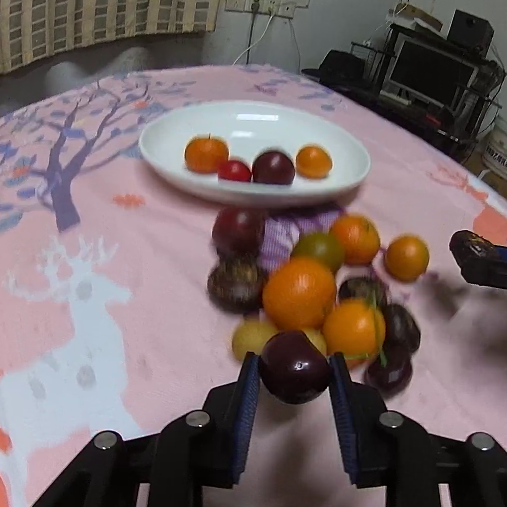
**Can you estimate how wide the cherry actually is?**
~0.029 meters

**I need to know which of the cherry and the tablecloth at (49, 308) is farther from the camera.**
The tablecloth

**Determine the distance from the cherry at (296, 368) to the tablecloth.**
~0.176 meters

